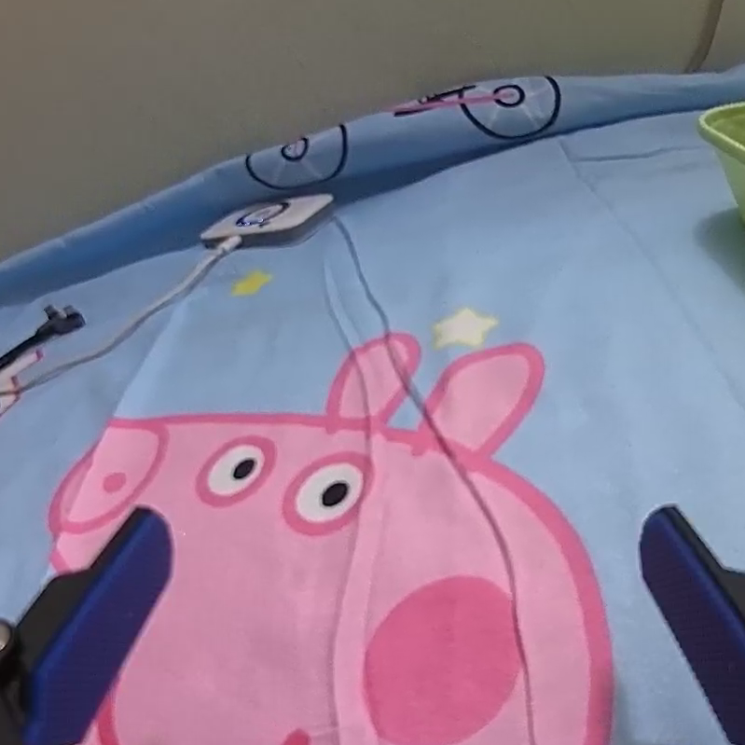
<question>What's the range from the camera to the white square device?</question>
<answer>about 14.5 inches</answer>
